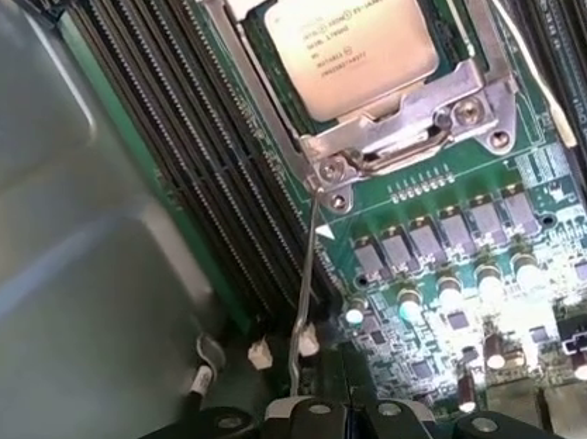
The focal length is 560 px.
[request] What's the 3D distance the motherboard socket at (468,26) to pixel (311,230)?
[reply] 8.4 centimetres
[request] Tell me how far into the scene the motherboard socket at (468,26) sits, measured from the camera.
[reply] 16.0 centimetres
[request] I'd like to know which is nearer the camera: pixel (311,230) or pixel (421,6).
[reply] Pixel (421,6)
[request] Report the depth value at pixel (548,207).
[reply] 17.8 centimetres
